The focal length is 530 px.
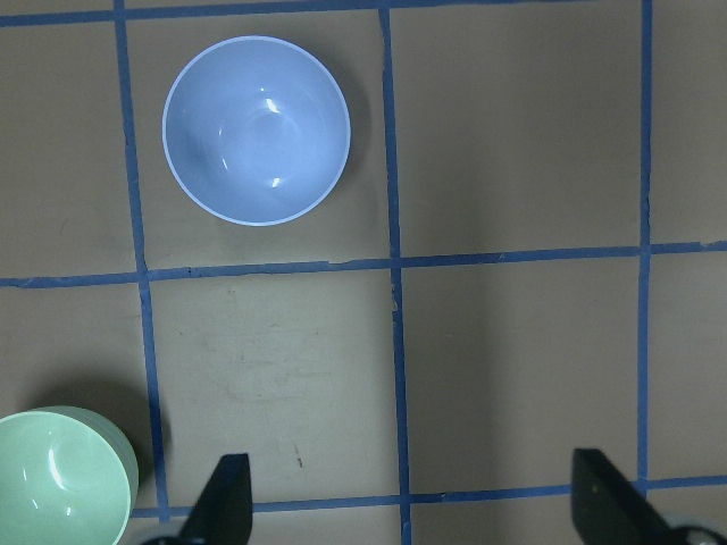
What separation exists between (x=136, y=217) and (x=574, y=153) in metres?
0.42

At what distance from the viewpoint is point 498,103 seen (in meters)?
0.49

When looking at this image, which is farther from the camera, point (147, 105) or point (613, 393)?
point (613, 393)

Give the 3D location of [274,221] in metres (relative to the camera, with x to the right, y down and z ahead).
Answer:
(-0.075, -0.043, 0.427)

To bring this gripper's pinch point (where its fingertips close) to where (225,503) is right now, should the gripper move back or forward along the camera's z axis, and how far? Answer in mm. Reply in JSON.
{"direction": "back", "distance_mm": 38}

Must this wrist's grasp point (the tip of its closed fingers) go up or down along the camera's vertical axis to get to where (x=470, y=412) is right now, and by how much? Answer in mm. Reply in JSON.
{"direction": "down", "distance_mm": 80}

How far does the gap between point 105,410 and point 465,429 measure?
0.35 metres

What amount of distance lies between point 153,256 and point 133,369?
113mm

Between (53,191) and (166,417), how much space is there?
24.1 cm

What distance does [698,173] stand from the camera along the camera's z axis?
0.50 metres

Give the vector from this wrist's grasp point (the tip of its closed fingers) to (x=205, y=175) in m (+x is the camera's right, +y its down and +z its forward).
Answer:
(-0.152, -0.143, 0.295)

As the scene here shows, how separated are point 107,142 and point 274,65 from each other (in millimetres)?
178

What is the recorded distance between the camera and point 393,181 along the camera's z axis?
499mm

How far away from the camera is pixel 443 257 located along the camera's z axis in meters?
0.51

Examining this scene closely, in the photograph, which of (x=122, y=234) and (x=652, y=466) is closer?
(x=122, y=234)

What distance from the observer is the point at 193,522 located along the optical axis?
11.2 cm

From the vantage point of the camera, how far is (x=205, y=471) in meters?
0.53

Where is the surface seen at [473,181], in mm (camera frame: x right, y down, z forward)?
(101, -89, 500)

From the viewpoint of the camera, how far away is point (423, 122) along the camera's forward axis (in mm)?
494

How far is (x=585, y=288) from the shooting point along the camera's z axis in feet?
1.68

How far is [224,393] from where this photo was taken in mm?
517

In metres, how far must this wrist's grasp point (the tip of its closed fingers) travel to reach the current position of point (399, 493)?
0.41

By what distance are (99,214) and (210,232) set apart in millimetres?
106

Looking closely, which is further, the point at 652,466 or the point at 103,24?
the point at 652,466

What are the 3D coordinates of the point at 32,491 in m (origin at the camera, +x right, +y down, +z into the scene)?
(-0.319, 0.207, 0.500)
